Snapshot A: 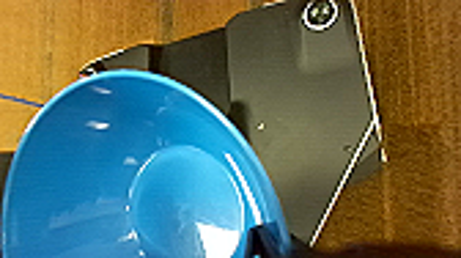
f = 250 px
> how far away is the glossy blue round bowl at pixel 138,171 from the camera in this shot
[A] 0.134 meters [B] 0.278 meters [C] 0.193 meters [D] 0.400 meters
[C] 0.193 meters
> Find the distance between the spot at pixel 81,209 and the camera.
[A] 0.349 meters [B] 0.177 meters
[B] 0.177 meters
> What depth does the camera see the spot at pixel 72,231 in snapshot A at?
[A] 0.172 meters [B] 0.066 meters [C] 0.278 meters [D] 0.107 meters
[A] 0.172 meters
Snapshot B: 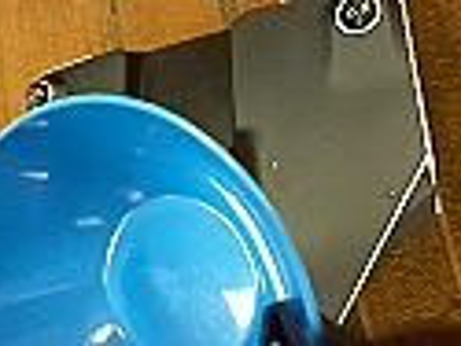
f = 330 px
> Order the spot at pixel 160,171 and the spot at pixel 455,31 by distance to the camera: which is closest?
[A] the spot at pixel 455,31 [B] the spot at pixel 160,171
[B] the spot at pixel 160,171
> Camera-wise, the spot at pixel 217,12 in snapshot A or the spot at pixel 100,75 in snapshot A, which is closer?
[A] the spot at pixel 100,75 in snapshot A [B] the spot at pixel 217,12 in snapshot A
[A] the spot at pixel 100,75 in snapshot A
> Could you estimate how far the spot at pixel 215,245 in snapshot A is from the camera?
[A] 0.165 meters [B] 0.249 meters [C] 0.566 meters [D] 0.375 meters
[A] 0.165 meters
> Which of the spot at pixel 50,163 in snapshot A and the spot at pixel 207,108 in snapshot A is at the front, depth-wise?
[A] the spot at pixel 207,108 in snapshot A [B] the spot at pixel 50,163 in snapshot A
[A] the spot at pixel 207,108 in snapshot A
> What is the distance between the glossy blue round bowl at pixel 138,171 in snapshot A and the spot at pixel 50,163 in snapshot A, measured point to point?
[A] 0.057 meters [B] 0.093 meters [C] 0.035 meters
[A] 0.057 meters
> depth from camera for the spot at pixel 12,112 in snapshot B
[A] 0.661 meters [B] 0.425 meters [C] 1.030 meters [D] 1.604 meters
[C] 1.030 meters
